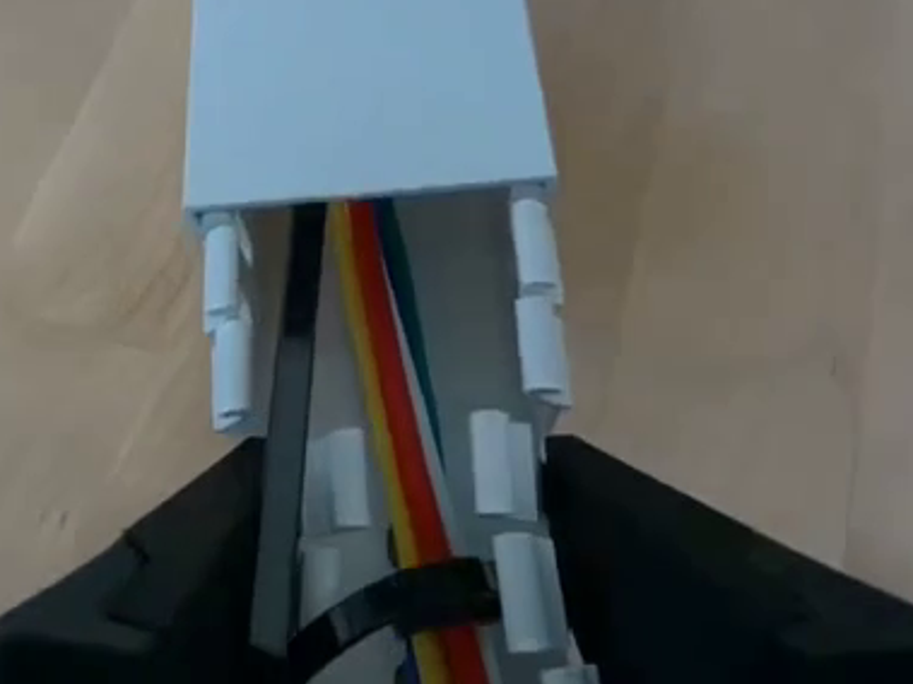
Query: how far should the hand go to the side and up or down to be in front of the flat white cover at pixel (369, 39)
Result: 0.3 in to the left; 2.2 in up
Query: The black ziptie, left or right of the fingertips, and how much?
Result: 0.2 in to the left
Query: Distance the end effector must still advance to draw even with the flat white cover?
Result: Around 0.4 in
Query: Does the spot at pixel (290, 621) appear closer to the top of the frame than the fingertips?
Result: No
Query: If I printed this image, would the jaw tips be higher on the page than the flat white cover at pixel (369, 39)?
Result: No
